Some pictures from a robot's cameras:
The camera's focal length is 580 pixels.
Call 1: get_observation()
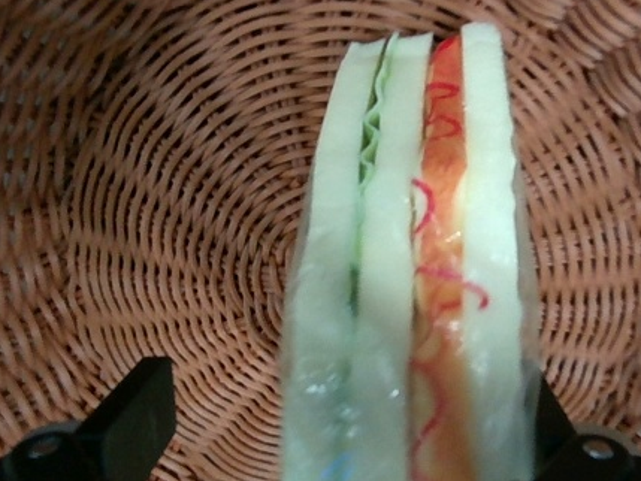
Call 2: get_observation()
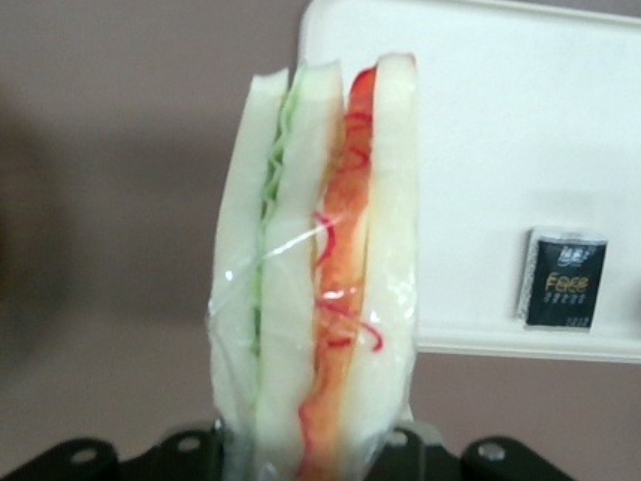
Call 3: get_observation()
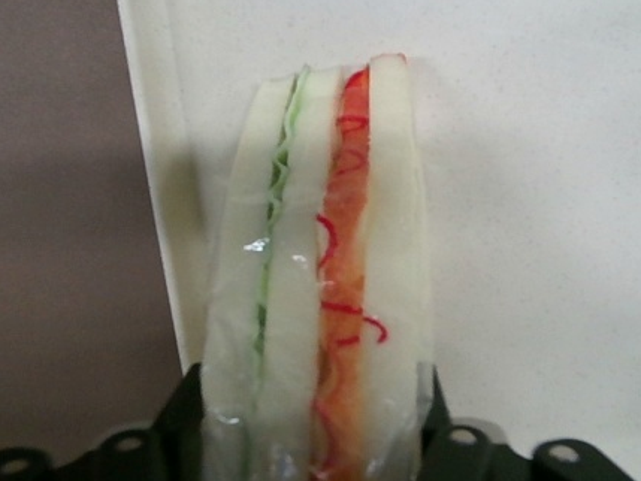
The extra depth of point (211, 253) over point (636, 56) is 3.9 centimeters.
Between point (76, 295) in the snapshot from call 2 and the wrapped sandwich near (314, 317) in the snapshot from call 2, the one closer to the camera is the wrapped sandwich near (314, 317) in the snapshot from call 2.
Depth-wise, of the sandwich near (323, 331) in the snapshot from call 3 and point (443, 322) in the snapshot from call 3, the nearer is the sandwich near (323, 331) in the snapshot from call 3.
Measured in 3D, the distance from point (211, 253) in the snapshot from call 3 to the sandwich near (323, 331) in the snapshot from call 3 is 8.5 centimeters.
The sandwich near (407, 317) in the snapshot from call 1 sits 12.2 centimeters from the camera.
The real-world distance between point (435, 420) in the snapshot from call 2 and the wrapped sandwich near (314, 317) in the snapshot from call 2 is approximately 41.2 centimeters.
